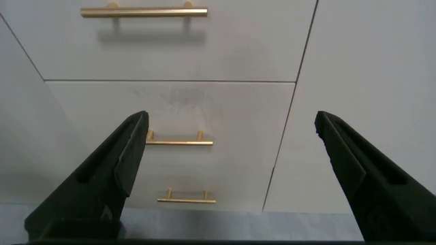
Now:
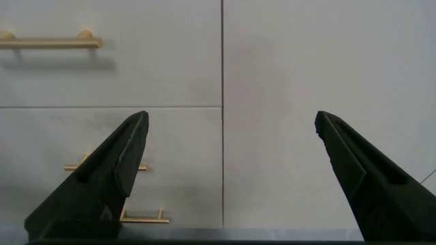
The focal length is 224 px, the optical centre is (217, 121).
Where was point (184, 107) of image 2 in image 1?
[260, 80]
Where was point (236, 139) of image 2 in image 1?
[301, 115]
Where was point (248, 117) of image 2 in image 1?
[318, 91]
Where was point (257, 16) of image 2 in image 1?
out of view
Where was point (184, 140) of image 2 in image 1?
[250, 116]
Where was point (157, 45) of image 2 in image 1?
[253, 16]
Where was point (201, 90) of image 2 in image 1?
[282, 62]
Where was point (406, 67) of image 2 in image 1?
out of view
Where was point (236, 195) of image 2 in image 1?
[283, 176]
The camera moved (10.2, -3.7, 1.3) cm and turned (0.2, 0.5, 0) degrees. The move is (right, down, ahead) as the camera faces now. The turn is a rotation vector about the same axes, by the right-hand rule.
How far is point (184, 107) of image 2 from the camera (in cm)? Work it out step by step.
In image 1: (260, 80)
Lens distortion: small
Without the rotation = (260, 80) rotated by (-0.2, -0.5, 0) degrees = (258, 81)
Shift in x = 258 - 184 = 74 px
Pixels from centre = 258 - 217 = 41 px
Depth = (focal length * move right - pixels from centre * move ahead) / shift = (224 * 10.2 - 41 * 1.3) / 74 = (2284.8 - 53.3) / 74 = 2231.5 / 74 = 30.2 cm
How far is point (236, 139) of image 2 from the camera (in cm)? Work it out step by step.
In image 1: (301, 115)
Lens distortion: small
Without the rotation = (301, 115) rotated by (-0.2, -0.5, 0) degrees = (299, 116)
Shift in x = 299 - 236 = 63 px
Pixels from centre = 299 - 217 = 82 px
Depth = (focal length * move right - pixels from centre * move ahead) / shift = (224 * 10.2 - 82 * 1.3) / 63 = (2284.8 - 106.6) / 63 = 2178.2 / 63 = 34.6 cm
